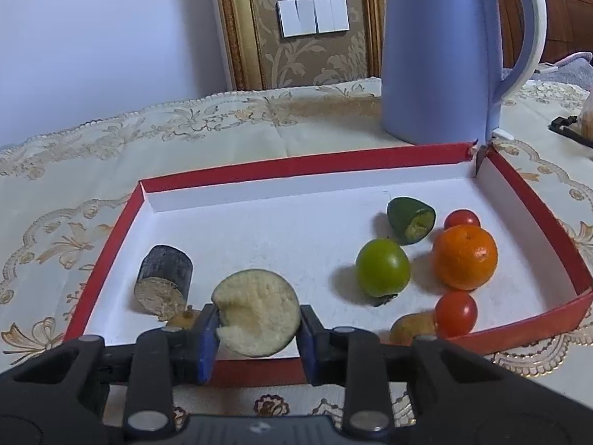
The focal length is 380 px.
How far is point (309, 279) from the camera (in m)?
0.25
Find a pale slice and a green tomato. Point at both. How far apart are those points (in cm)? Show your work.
Pale slice: pixel (257, 303), depth ≈ 13.5 cm
Green tomato: pixel (381, 264), depth ≈ 21.2 cm
Offset across the image ≈ 7.2 cm
Depth offset = 21.2 - 13.5 = 7.7 cm
Total distance = sqrt(offset across the image^2 + depth offset^2) = sqrt(7.2^2 + 7.7^2) = 10.5 cm
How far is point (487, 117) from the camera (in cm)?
35.6
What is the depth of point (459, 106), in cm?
34.8
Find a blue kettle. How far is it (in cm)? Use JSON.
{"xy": [446, 90], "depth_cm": 34.4}
